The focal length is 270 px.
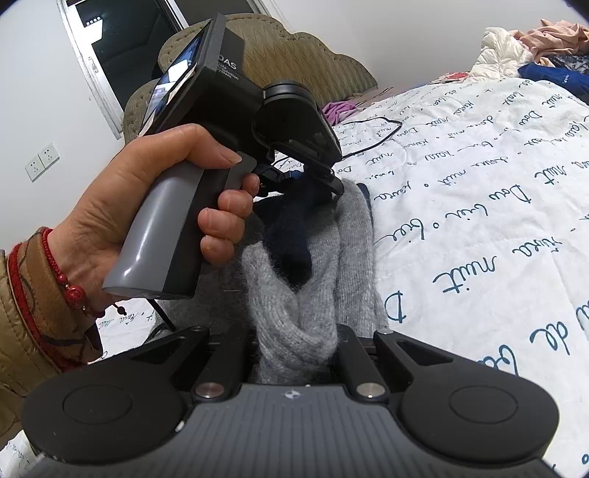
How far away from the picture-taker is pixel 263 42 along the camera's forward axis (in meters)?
1.245

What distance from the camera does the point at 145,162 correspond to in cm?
11.3

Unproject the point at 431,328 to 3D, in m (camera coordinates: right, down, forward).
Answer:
(0.075, 0.044, 0.128)

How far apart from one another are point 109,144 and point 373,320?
1.290 meters

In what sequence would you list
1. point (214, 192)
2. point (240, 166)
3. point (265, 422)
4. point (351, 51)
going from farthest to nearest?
point (351, 51) → point (240, 166) → point (214, 192) → point (265, 422)

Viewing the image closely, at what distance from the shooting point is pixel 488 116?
30.5 cm

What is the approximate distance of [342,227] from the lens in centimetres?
21.8

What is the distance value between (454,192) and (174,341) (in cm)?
24.6

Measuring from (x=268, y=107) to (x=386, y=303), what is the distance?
140 mm

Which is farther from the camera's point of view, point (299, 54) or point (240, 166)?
point (299, 54)

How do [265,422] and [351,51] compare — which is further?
[351,51]

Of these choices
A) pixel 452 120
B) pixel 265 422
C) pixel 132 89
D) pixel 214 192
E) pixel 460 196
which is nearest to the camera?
pixel 265 422

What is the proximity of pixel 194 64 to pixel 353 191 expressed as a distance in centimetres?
17.9

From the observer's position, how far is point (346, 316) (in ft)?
0.443

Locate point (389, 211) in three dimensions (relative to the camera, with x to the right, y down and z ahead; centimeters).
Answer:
(9.0, -3.1, 23.8)

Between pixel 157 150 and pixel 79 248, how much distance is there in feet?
0.203

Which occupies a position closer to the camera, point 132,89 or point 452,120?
point 452,120

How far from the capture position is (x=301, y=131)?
0.575ft

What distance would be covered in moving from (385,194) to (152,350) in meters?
0.254

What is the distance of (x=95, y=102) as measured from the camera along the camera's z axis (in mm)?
887

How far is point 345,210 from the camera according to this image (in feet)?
0.774

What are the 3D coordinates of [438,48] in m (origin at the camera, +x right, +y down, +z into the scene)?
(1.004, -1.342, 1.289)

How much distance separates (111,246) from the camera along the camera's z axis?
0.374 feet
